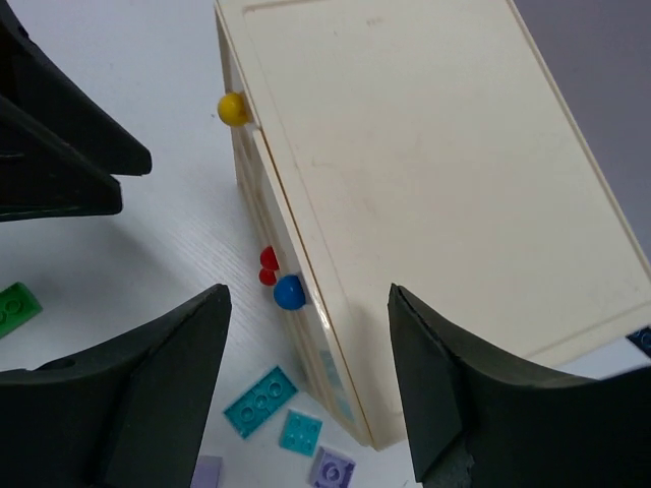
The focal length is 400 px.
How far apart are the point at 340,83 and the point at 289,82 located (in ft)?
0.09

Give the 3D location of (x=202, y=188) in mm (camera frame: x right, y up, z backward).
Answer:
(-131, 66, -424)

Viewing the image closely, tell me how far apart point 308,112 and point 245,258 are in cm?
24.2

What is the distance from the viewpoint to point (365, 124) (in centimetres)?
20.0

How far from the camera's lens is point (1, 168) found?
0.499ft

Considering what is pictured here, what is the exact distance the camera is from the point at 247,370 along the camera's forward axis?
387 millimetres

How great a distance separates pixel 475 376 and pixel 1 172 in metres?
0.18

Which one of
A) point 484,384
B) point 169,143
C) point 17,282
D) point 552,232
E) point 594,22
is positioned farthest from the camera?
point 169,143

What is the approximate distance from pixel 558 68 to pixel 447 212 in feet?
0.77

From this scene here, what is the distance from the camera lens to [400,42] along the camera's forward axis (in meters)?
0.22

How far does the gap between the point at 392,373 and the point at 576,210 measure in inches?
5.23

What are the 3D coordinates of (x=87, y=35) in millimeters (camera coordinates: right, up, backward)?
(-268, 243, -444)

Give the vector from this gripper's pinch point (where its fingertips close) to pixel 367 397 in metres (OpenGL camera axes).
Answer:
(0.024, -0.045, -0.017)

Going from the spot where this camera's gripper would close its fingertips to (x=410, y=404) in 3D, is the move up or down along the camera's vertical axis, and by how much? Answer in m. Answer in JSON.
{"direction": "down", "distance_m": 0.028}

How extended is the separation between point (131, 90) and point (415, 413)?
462 millimetres

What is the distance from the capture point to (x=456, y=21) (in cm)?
22.7

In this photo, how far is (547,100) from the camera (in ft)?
0.73

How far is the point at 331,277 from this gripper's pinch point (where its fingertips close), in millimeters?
30

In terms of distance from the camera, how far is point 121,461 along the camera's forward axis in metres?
0.07

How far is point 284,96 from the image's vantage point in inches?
7.73

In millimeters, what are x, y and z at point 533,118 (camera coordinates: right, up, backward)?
(115, 73, -219)

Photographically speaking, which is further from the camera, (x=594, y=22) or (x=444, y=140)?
(x=594, y=22)

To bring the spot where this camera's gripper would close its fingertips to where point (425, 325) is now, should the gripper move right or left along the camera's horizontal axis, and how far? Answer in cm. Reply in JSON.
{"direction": "right", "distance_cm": 3.2}

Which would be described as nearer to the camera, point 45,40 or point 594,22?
point 594,22

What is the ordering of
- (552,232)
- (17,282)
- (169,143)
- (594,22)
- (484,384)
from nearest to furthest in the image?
1. (484,384)
2. (552,232)
3. (594,22)
4. (17,282)
5. (169,143)

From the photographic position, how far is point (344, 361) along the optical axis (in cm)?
17.0
